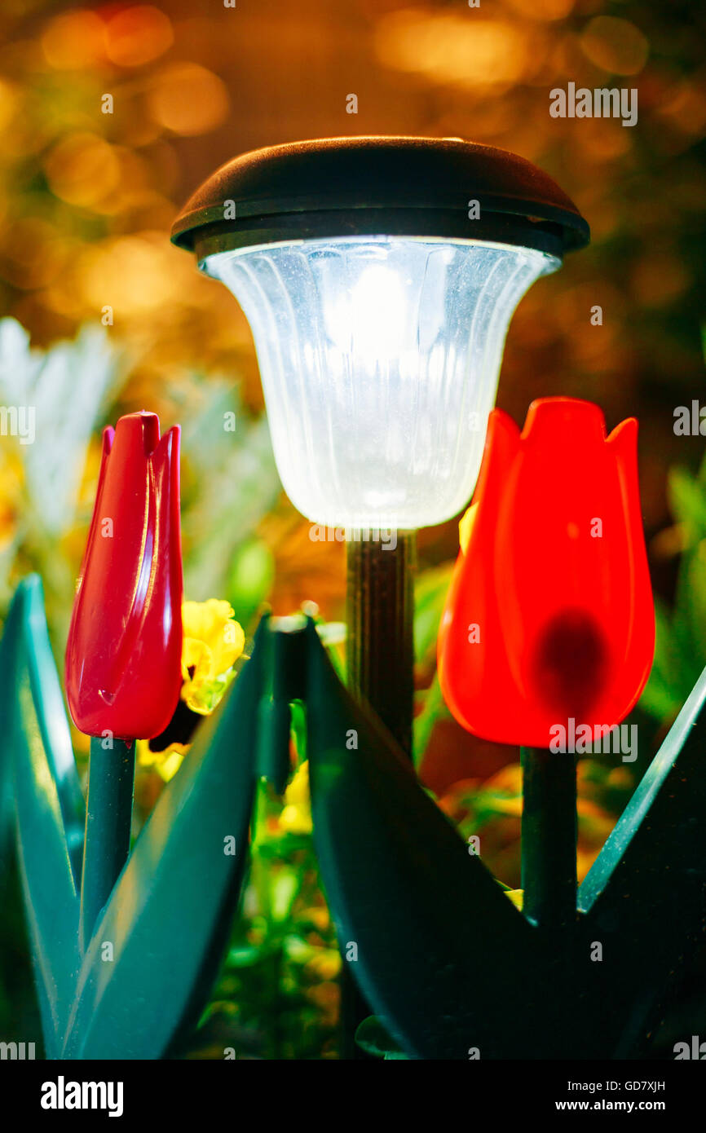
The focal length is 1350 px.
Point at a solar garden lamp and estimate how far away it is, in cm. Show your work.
Pixel: (381, 341)
Edges: (377, 137), (403, 749)
Span in the image = sqrt((403 - 377)^2 + (749 - 137)^2) = 613 px
Actual span: about 17.2 cm
Distance = focal length * actual span / span in the image = 1350 * 17.2 / 613 = 37.9 cm
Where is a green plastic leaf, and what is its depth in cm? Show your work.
Pixel: (174, 895)
Edges: (113, 1055), (266, 623)
Span in the image = sqrt((266 - 113)^2 + (1055 - 623)^2) = 458 px
Actual span: about 11.7 cm
Distance = focal length * actual span / span in the image = 1350 * 11.7 / 458 = 34.5 cm
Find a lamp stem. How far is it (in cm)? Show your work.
Pixel: (377, 676)
Edges: (355, 1057), (386, 545)
Span in the image = sqrt((386 - 355)^2 + (1057 - 545)^2) = 513 px
Actual span: about 15.0 cm
Distance = focal length * actual span / span in the image = 1350 * 15.0 / 513 = 39.5 cm
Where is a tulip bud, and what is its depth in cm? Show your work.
Pixel: (130, 589)
Edges: (118, 737), (143, 412)
Span in the image = sqrt((143 - 118)^2 + (737 - 412)^2) = 326 px
Actual span: about 8.8 cm
Distance = focal length * actual span / span in the image = 1350 * 8.8 / 326 = 36.4 cm
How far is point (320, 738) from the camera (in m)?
0.345
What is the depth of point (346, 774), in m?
0.343
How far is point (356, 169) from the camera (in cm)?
34.2
